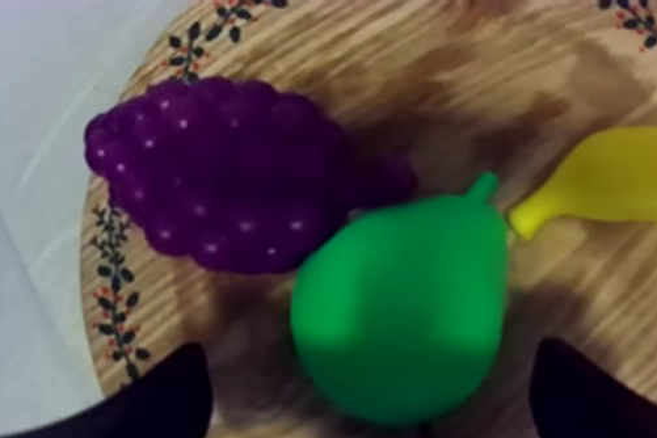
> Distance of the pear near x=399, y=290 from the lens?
Approx. 134 mm.
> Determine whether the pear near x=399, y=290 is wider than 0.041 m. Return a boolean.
True
